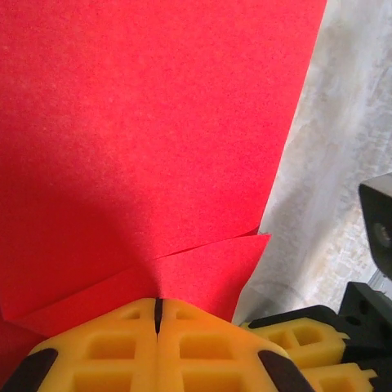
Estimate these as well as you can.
For the TCP to reach the paper located at <144, 148>, what translation is needed in the TCP frame?
Options: left 0 inches, up 2 inches, forward 0 inches | left 0 inches, down 2 inches, forward 0 inches
-> left 0 inches, up 2 inches, forward 0 inches
